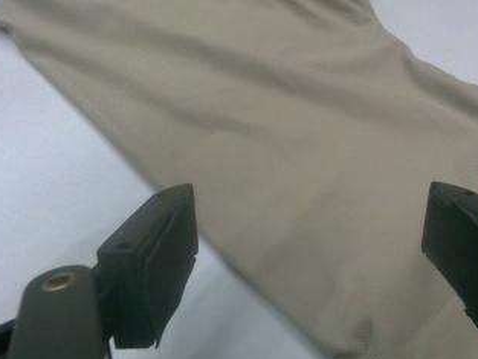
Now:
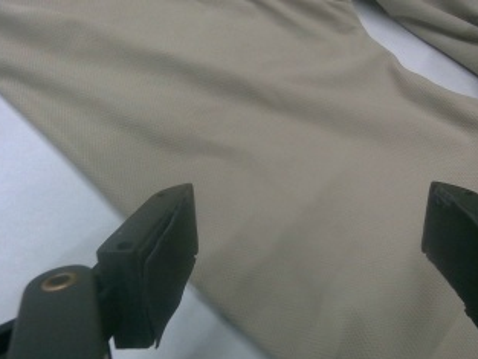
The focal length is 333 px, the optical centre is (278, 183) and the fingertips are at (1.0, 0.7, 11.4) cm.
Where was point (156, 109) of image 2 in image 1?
[179, 87]
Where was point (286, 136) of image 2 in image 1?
[301, 117]
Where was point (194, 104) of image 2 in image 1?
[215, 84]
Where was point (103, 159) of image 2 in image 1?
[130, 130]
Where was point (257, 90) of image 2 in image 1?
[275, 74]
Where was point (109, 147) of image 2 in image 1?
[135, 119]
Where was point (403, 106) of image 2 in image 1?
[414, 93]
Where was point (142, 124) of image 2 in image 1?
[166, 100]
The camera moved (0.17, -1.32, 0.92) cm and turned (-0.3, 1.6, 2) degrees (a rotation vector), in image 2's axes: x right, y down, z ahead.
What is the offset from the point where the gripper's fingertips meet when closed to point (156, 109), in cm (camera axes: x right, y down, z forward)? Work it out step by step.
Match in image 1: (179, 87)
Lens distortion: small
Without the rotation = (179, 87) rotated by (0.3, -1.6, -2) degrees = (165, 88)
Parallax in y = 88 − 109 = -21 px
Pixels from centre = 88 − 183 = -95 px
Depth = (focal length × move down − pixels from centre × move ahead) / parallax = (333 × (-1.32) − (-95) × 0.92) / (-21) = (-439.56 − (-87.4)) / (-21) = -352.16 / (-21) = 16.8 cm
Right of the camera = (x − centre x) × depth / focal length = (156 − 278) × 16.8 / 333 = -6.2 cm
Down from the camera = (y − centre y) × depth / focal length = (109 − 183) × 16.8 / 333 = -3.7 cm
From the fingertips = (right, down, depth) − fingertips = (-6.2, -3.7, 16.8) − (1.0, 0.7, 11.4) = (-7.2, -4.4, 5.4) cm
Between the fingers? no
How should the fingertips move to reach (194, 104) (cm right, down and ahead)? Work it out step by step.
Match in image 1: (215, 84)
Lens distortion: small
Without the rotation = (215, 84) rotated by (0.3, -1.6, -2) degrees = (202, 84)
Parallax in y = 84 − 104 = -20 px
Pixels from centre = 84 − 183 = -99 px
Depth = (focal length × move down − pixels from centre × move ahead) / parallax = (333 × (-1.32) − (-99) × 0.92) / (-20) = (-439.56 − (-91.08)) / (-20) = -348.48 / (-20) = 17.4 cm
Right of the camera = (x − centre x) × depth / focal length = (194 − 278) × 17.4 / 333 = -4.4 cm
Down from the camera = (y − centre y) × depth / focal length = (104 − 183) × 17.4 / 333 = -4.1 cm
From the fingertips = (right, down, depth) − fingertips = (-4.4, -4.1, 17.4) − (1.0, 0.7, 11.4) = (-5.4, -4.8, 6.0) cm
Between the fingers? no
